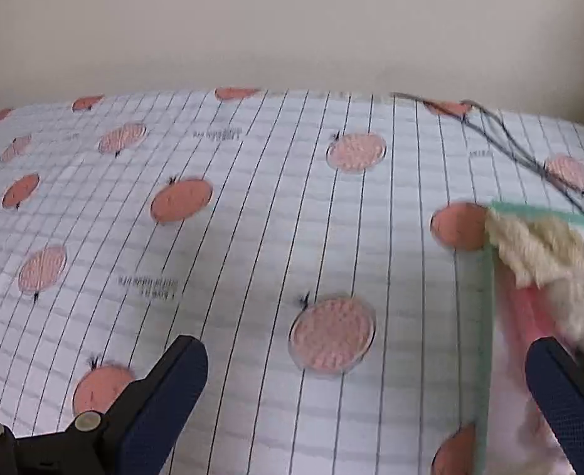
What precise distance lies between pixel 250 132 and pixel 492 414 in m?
0.386

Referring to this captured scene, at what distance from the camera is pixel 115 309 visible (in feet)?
1.057

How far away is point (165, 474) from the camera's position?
9.18 inches

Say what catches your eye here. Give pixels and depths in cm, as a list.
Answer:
- desk [239,251]: 34.4 cm
- tray [487,365]: 23.8 cm

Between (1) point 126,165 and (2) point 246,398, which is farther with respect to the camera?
(1) point 126,165

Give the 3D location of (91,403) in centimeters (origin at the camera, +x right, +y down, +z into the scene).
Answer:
(-17.3, 13.5, 26.9)

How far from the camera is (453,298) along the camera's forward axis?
0.942ft

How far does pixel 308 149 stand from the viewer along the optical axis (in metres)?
0.418

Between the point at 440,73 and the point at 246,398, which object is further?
the point at 440,73

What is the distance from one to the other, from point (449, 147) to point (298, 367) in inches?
11.38

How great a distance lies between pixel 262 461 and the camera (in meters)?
0.235

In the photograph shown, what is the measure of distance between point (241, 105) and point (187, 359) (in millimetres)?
438

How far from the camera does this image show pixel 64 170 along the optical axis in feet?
1.509

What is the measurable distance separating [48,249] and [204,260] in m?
0.205

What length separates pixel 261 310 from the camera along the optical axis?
0.307m

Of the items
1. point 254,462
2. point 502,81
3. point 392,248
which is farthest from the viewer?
point 502,81

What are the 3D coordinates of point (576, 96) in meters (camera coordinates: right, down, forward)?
(0.390, -0.201, 0.403)

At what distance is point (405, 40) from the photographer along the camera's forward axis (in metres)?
0.424
